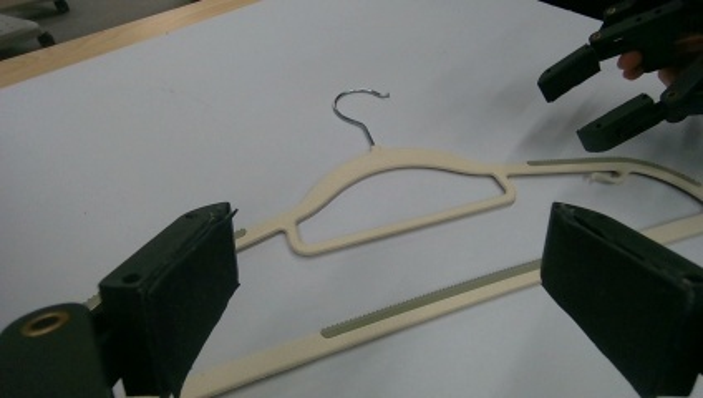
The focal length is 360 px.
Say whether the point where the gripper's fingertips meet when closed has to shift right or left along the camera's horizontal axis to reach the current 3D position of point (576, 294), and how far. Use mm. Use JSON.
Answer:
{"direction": "right", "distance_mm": 42}

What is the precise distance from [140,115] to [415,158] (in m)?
0.219

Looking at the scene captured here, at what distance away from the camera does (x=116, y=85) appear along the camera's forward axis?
30.8 cm

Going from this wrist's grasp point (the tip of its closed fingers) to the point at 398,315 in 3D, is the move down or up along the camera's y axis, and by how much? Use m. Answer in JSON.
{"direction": "down", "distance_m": 0.053}

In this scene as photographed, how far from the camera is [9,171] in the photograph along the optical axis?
241 millimetres

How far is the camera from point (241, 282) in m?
0.197

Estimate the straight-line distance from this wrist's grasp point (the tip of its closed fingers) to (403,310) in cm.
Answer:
9.3

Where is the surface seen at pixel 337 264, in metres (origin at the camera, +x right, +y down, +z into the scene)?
(-0.008, 0.038, 0.207)

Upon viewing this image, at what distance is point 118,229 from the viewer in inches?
8.49

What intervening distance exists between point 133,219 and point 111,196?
2.8cm

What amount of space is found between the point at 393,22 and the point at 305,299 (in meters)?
0.341

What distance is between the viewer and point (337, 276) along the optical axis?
202 mm

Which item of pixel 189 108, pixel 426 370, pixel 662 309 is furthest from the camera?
pixel 189 108

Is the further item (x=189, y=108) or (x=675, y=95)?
(x=189, y=108)

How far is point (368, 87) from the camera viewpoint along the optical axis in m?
0.323

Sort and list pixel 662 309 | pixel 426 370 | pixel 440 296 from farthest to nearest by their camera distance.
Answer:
1. pixel 440 296
2. pixel 426 370
3. pixel 662 309

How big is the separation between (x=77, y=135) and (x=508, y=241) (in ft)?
1.033

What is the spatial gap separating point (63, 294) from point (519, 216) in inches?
10.60

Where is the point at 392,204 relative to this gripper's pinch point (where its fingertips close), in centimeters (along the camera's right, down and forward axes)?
(1.7, -0.4, 12.4)

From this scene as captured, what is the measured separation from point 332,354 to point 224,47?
313 mm

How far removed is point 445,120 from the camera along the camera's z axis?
298 mm

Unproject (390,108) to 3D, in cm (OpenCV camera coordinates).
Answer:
(3.3, -7.6, 30.4)

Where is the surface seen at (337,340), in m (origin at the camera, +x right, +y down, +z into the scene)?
(-0.007, 0.070, 0.178)

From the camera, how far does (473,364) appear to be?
17.5cm

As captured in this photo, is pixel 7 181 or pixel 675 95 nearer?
pixel 675 95

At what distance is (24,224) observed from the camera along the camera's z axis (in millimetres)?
215

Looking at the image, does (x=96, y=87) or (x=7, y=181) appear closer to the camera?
(x=7, y=181)
